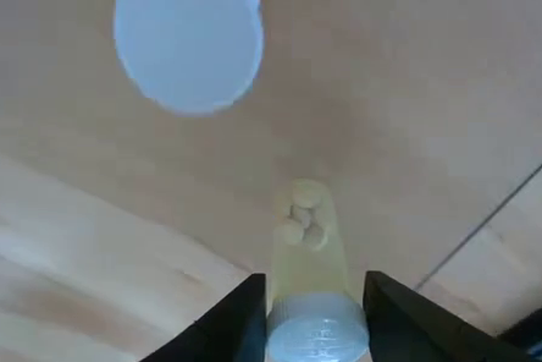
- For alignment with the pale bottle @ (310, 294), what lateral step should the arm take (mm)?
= left 2
